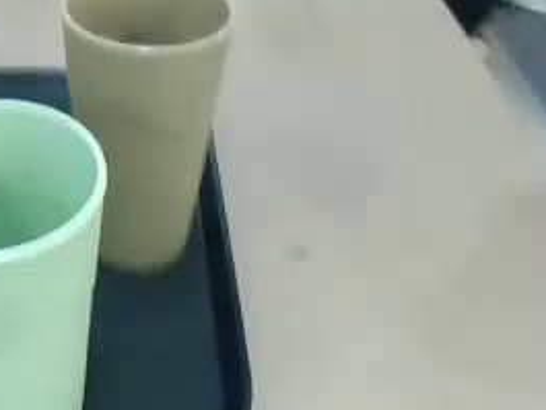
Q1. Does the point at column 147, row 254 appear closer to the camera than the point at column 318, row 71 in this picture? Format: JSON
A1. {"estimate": true}

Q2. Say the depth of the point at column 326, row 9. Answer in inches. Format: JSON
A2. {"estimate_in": 28.8}

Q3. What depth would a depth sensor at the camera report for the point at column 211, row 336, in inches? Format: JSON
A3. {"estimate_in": 16.2}

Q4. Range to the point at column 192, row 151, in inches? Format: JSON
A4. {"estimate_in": 15.3}

